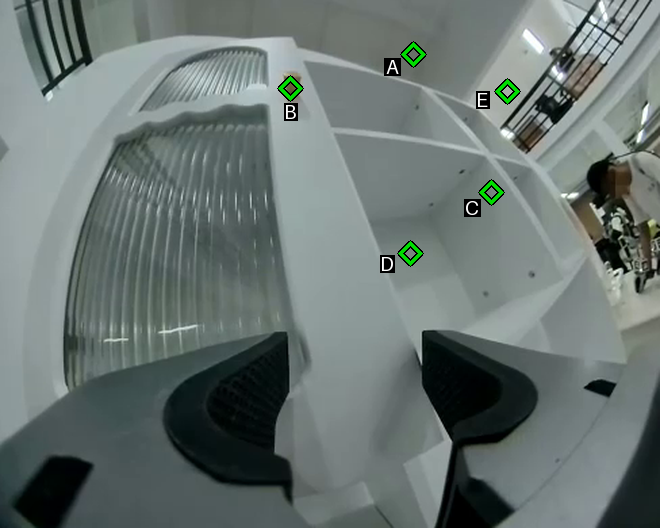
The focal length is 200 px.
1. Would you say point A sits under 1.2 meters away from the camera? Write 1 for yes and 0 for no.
0
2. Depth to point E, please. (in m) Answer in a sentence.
I'd say 2.252 meters.
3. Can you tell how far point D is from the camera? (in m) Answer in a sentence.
Its depth is about 0.469 meters.
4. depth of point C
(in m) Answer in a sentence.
It's about 0.340 meters away.
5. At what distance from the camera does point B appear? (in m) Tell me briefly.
Maybe 0.132 meters.
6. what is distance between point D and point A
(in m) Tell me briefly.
4.715 meters
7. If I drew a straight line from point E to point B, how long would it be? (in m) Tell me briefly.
About 5.179 meters, straight-line.
